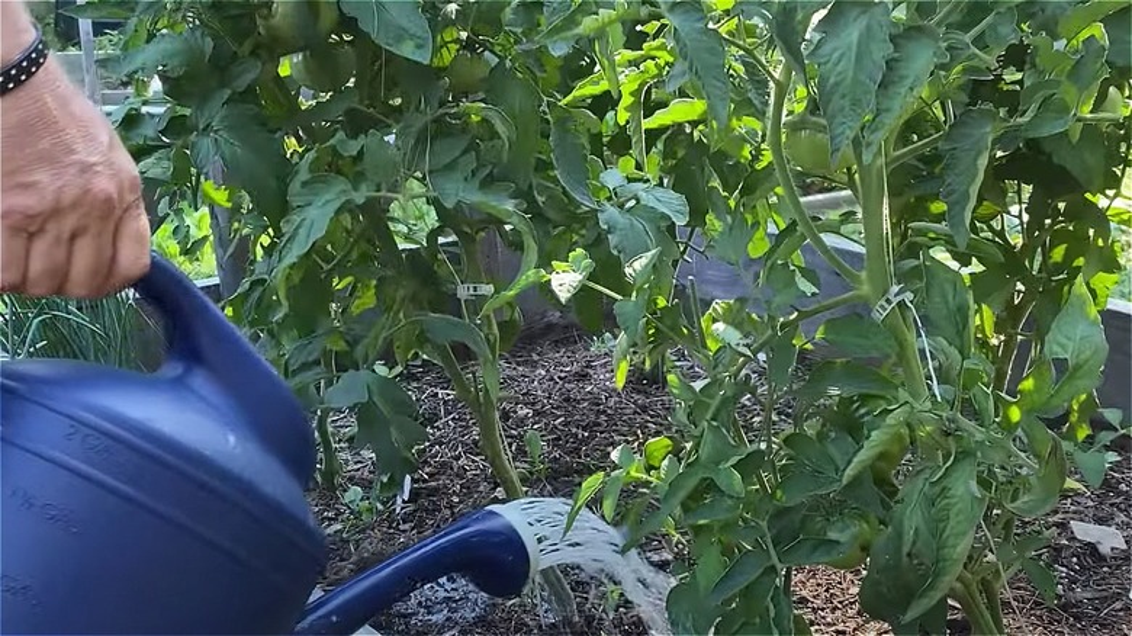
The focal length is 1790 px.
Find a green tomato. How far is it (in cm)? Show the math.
Position in the image: (811, 145)
Edges: (785, 121), (841, 170)
Size in the image = √((841 - 785)² + (170 - 121)²) = 74 px
Actual size ≈ 5.6 cm
Depth = focal length · actual size / size in the image = 1790 · 5.6 / 74 = 135.5 cm
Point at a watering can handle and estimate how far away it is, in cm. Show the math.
Position in the image: (227, 363)
Edges: (151, 259), (314, 465)
Size in the image = √((314 - 151)² + (465 - 259)²) = 263 px
Actual size ≈ 17.6 cm
Depth = focal length · actual size / size in the image = 1790 · 17.6 / 263 = 119.8 cm
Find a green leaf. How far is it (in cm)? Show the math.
Position in the image: (949, 530)
Edges: (917, 617), (970, 453)
Size in the image = √((970 - 917)² + (617 - 453)²) = 172 px
Actual size ≈ 11.6 cm
Depth = focal length · actual size / size in the image = 1790 · 11.6 / 172 = 120.7 cm
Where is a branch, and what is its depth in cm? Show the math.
Position in the image: (790, 183)
Edges: (778, 73), (845, 279)
Size in the image = √((845 - 778)² + (279 - 73)²) = 217 px
Actual size ≈ 15.9 cm
Depth = focal length · actual size / size in the image = 1790 · 15.9 / 217 = 131.2 cm
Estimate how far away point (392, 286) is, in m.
1.541
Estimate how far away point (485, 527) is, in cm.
139.7
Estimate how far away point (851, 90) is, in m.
1.121
